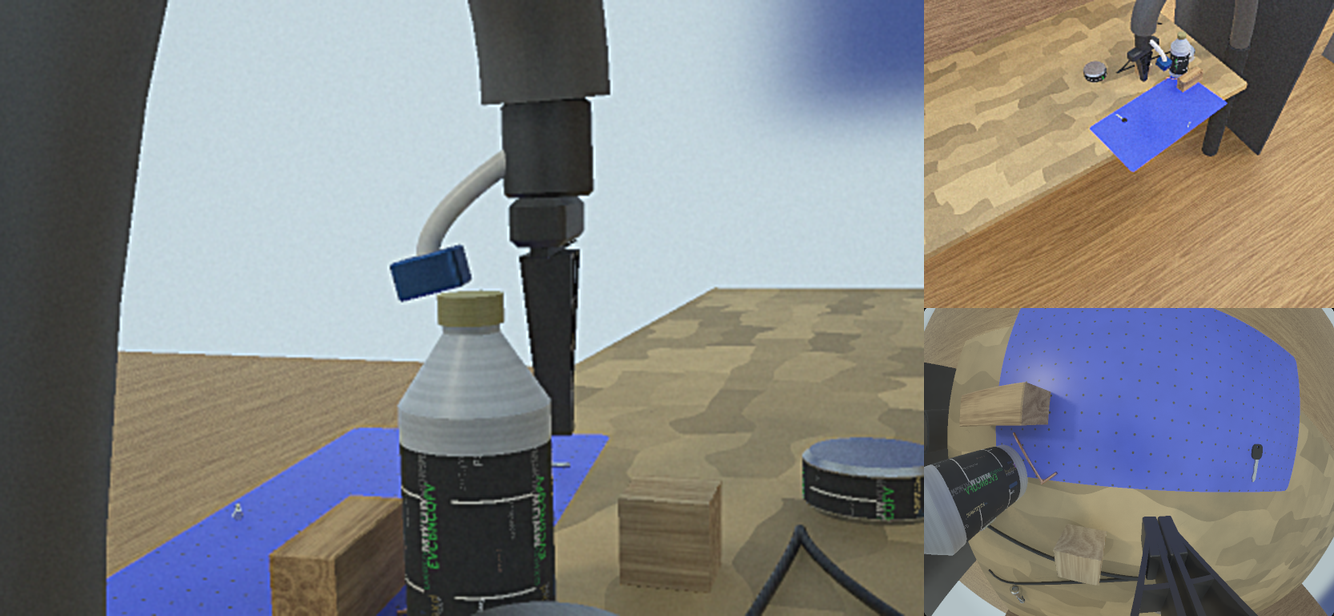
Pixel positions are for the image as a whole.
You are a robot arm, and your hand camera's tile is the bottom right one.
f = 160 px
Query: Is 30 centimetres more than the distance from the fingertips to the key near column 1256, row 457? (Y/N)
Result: Y
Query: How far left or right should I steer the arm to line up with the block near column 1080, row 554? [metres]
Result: left 0.062 metres
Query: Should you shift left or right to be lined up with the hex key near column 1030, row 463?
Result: left
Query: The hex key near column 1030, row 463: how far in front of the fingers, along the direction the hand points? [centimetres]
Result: 5.8 centimetres
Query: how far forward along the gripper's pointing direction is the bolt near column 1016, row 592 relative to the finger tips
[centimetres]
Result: 4.5 centimetres
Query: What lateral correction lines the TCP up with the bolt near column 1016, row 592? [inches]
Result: left 9.9 inches
